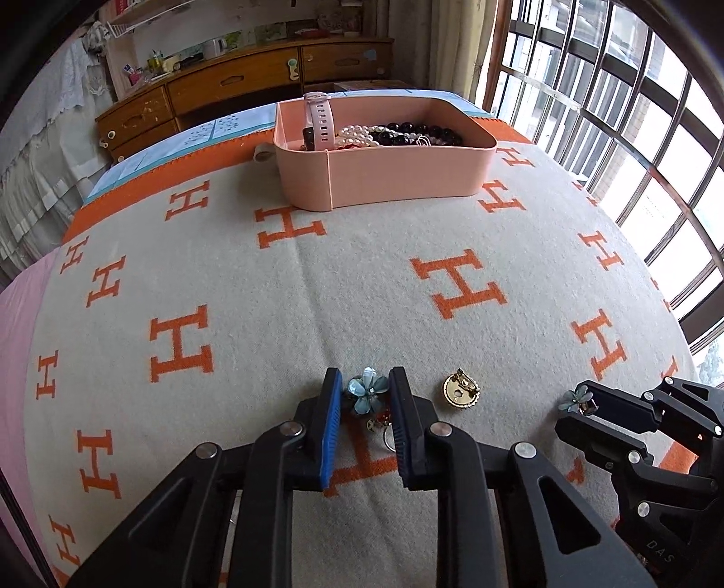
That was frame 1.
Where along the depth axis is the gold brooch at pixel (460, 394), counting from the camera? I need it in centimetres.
Around 12.3 cm.
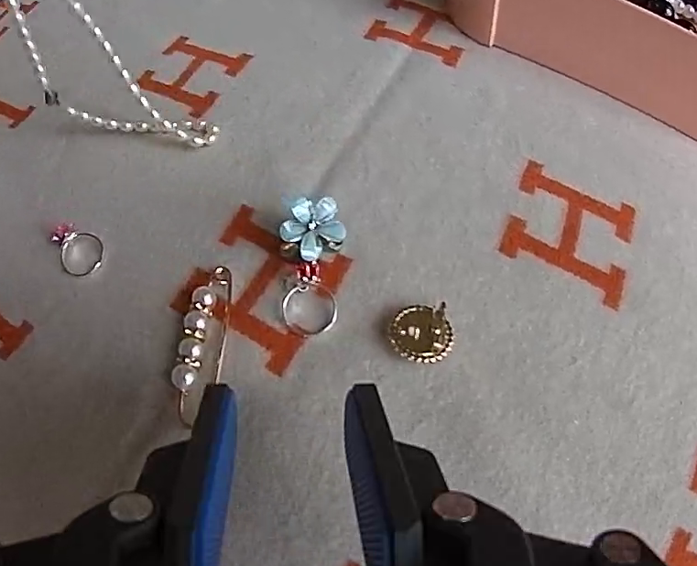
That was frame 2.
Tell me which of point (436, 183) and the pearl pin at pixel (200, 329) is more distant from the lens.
Point (436, 183) is further away.
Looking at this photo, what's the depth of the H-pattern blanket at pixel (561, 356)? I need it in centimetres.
Maybe 16.2 cm.
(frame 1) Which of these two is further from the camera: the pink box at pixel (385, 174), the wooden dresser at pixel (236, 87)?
It would be the wooden dresser.
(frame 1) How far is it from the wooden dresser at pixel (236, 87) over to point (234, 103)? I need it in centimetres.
I get 8.8 cm.
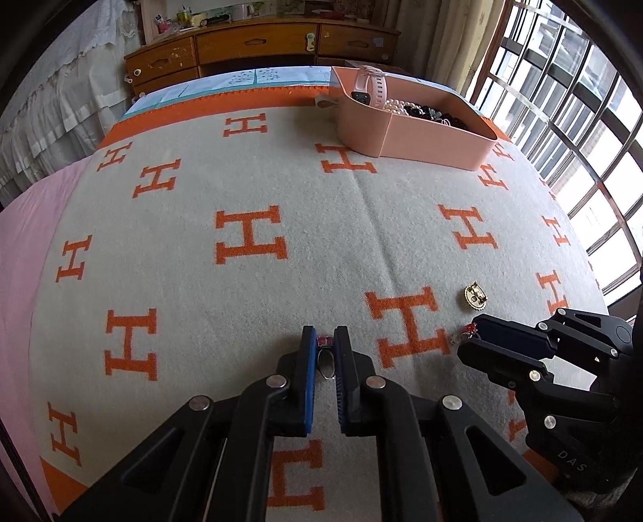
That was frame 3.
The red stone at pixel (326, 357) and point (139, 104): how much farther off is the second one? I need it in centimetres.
It's 14.9 cm deeper.
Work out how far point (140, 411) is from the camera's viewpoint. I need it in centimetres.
It's roughly 9.8 cm from the lens.
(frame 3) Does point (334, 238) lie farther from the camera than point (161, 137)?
No.
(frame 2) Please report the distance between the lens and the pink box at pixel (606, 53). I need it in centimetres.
Close to 20.2 cm.
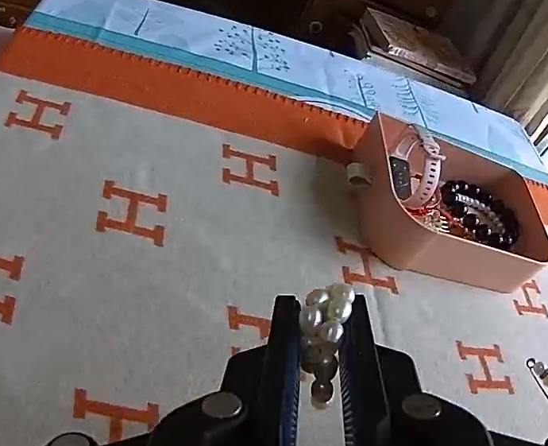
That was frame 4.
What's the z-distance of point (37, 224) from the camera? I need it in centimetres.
The camera is 28.3 cm from point (37, 224).
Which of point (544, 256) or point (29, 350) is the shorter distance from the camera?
The closer one is point (29, 350).
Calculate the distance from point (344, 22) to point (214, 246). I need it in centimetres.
Looks like 101.1 cm.
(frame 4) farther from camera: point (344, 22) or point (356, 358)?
Point (344, 22) is the more distant one.
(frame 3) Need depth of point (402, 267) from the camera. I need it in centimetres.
Around 15.4 cm.
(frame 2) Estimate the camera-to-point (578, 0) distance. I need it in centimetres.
It's roughly 19.0 cm from the lens.
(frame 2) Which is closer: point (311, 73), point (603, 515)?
Pretty sure it's point (603, 515).
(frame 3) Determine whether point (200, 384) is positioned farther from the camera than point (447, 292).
No.
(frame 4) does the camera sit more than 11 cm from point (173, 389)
Yes.
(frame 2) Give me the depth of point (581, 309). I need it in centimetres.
I'd estimate 17.0 cm.
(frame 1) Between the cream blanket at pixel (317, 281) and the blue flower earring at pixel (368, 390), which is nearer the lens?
The blue flower earring is nearer.
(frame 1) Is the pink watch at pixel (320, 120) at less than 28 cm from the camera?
Yes.
